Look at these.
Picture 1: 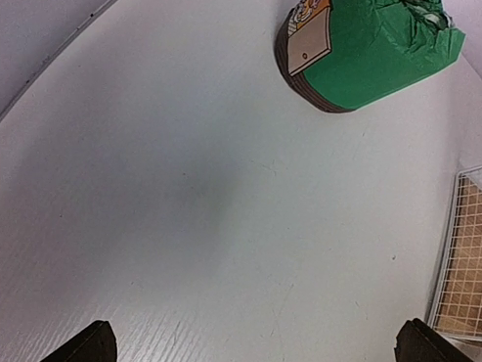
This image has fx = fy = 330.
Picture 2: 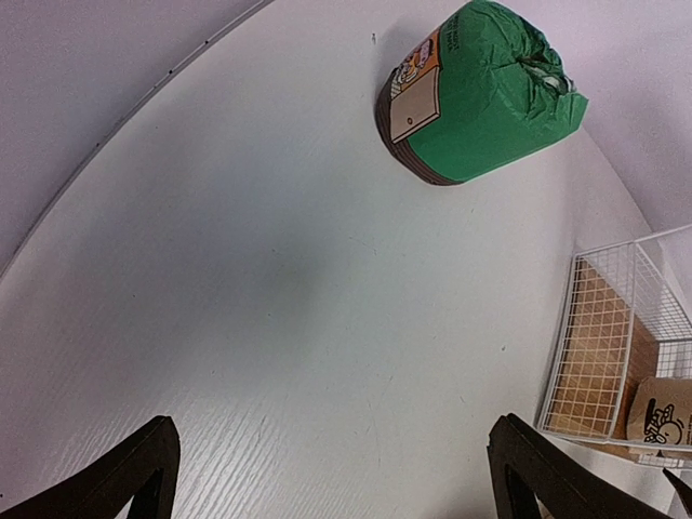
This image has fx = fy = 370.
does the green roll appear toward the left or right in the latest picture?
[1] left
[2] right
2
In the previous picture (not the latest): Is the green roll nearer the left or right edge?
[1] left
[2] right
2
